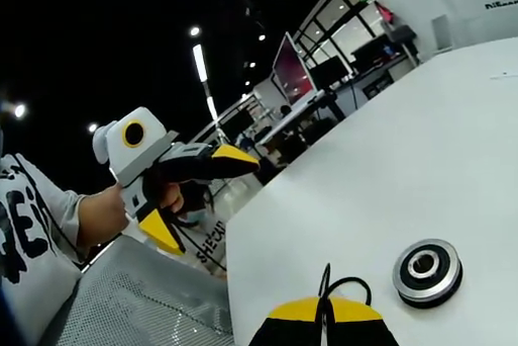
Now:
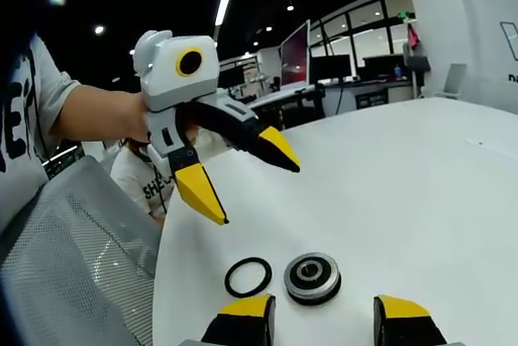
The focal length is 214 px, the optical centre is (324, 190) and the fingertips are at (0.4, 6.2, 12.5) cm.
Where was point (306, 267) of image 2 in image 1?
[418, 261]
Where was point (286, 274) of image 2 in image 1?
[395, 275]
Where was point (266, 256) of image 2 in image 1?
[354, 272]
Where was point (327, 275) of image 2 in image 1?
[446, 266]
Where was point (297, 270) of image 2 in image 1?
[408, 267]
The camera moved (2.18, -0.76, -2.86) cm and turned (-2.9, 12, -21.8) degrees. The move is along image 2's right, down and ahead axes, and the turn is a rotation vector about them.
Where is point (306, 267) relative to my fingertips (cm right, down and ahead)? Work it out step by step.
Match in image 1: (418, 261)
Lens distortion: too large to triangulate
Estimated depth ≈ 15.6 cm
Right of the camera ≈ -1.4 cm
Down from the camera ≈ 5.9 cm
Offset = (right, down, depth) − fingertips = (-1.4, 5.9, 15.6) − (0.4, 6.2, 12.5) = (-1.8, -0.3, 3.1) cm
If I closed now, would that point be between the fingertips? no
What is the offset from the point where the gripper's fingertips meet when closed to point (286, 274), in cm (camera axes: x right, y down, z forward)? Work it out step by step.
Match in image 1: (395, 275)
Lens distortion: too large to triangulate
Estimated depth ≈ 15.5 cm
Right of the camera ≈ -3.0 cm
Down from the camera ≈ 6.5 cm
Offset = (right, down, depth) − fingertips = (-3.0, 6.5, 15.5) − (0.4, 6.2, 12.5) = (-3.4, 0.3, 3.0) cm
If I closed now, would that point be between the fingertips? no
